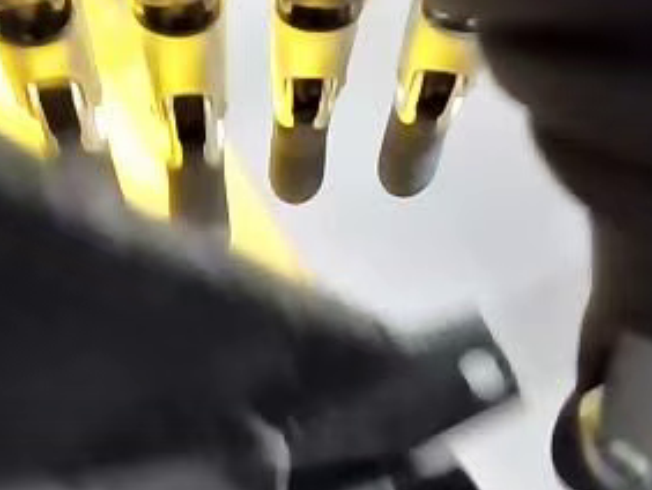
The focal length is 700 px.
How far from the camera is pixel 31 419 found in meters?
0.07

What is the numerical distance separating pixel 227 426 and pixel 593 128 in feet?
0.19

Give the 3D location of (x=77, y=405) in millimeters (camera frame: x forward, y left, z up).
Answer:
(73, 27, -17)

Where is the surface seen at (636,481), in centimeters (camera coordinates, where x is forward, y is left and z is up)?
(8.6, -3.9, -3.0)

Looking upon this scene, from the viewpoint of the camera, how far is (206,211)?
134 mm

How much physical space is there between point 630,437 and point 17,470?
0.07 metres

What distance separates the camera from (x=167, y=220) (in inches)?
2.59

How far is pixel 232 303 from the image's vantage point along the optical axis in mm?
73

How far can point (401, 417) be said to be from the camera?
0.10 metres

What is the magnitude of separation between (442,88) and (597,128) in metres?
0.10

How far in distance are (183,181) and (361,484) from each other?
2.43 inches

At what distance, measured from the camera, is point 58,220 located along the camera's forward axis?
5.6cm

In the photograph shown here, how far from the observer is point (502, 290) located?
0.48 metres

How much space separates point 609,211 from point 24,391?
56mm

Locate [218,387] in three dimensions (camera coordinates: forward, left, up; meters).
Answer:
(0.083, 0.013, -0.017)

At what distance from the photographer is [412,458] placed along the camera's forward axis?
108 mm

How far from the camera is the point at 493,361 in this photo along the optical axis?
0.12m
